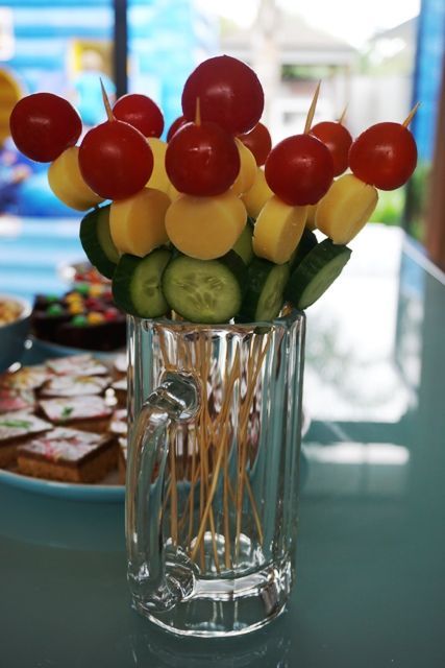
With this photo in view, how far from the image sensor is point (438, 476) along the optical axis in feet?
2.56

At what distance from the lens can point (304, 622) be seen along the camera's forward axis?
21.9 inches

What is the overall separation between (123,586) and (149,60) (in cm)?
539

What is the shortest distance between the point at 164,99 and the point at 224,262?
5395 millimetres

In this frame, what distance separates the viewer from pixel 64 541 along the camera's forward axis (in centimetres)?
65

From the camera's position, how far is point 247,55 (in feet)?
26.9

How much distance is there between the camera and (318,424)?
2.95 feet

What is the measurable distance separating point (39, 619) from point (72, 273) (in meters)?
1.13

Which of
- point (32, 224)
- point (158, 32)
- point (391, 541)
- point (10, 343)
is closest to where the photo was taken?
point (391, 541)

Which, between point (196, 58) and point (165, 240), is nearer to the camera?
point (165, 240)

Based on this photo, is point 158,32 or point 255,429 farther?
point 158,32

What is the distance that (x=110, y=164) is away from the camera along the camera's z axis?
443 mm

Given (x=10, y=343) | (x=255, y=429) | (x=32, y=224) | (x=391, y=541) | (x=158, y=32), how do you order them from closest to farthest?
(x=255, y=429) < (x=391, y=541) < (x=10, y=343) < (x=32, y=224) < (x=158, y=32)

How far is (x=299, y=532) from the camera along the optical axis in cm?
67

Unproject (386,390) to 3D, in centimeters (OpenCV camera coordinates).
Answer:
(21, 7, 102)

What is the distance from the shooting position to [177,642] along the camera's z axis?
53cm

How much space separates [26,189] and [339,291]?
462 centimetres

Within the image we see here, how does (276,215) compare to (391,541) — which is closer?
(276,215)

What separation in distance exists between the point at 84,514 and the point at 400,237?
1.73 m

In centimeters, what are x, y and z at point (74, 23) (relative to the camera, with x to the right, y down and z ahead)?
(-108, -226, 568)

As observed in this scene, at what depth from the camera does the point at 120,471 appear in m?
0.74

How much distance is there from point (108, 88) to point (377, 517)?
5057 millimetres

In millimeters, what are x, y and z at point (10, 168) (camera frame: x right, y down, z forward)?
(-1570, -1226, 5797)
